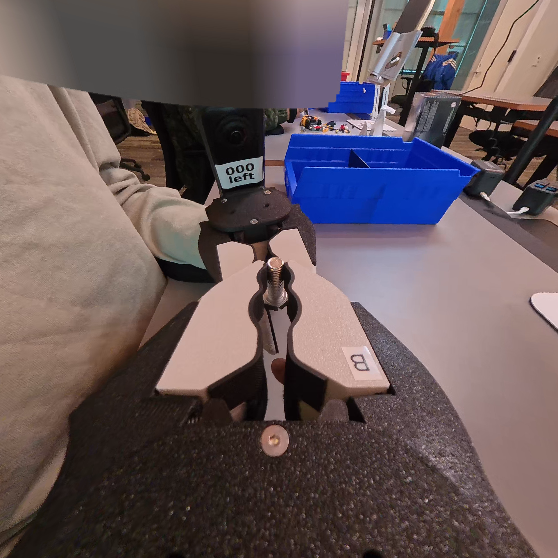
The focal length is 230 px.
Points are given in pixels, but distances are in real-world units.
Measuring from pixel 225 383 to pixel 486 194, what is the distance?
2.347ft

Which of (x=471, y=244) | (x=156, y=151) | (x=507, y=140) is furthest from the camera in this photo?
(x=156, y=151)

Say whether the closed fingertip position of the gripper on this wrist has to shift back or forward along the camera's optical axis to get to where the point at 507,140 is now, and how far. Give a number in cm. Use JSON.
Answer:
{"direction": "forward", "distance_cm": 186.0}

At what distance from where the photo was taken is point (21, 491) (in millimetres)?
167

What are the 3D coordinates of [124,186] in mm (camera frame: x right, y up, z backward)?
(-208, 125, -316)

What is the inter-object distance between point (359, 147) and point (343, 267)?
343 millimetres

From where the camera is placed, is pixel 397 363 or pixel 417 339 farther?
pixel 417 339

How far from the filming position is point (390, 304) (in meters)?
0.294

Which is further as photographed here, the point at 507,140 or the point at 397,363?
the point at 507,140

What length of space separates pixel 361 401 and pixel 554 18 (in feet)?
22.005

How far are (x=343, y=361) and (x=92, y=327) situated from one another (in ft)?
0.752

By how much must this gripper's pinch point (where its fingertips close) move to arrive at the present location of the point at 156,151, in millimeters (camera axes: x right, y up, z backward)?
(-1567, 1616, -2846)

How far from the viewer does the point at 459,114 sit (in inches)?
97.44

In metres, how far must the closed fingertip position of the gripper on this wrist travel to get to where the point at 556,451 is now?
0.269

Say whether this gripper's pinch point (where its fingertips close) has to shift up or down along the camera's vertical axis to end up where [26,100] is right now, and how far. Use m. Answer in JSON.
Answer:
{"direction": "up", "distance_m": 0.131}

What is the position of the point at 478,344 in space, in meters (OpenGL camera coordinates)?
(0.217, -0.072, -0.255)

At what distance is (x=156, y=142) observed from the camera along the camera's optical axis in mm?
3286

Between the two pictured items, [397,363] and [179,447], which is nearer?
[179,447]

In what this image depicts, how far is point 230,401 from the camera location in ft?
0.230

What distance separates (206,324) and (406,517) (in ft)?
0.229

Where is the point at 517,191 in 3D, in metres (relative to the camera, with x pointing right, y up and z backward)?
(0.593, 0.219, -0.583)

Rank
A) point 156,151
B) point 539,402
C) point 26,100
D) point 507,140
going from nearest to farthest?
point 26,100 < point 539,402 < point 507,140 < point 156,151

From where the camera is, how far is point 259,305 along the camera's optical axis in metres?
0.104

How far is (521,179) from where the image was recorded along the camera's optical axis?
2479mm

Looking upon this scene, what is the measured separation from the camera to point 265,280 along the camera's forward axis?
124 millimetres

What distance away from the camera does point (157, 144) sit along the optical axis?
3251 millimetres

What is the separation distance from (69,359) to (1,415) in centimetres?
4.4
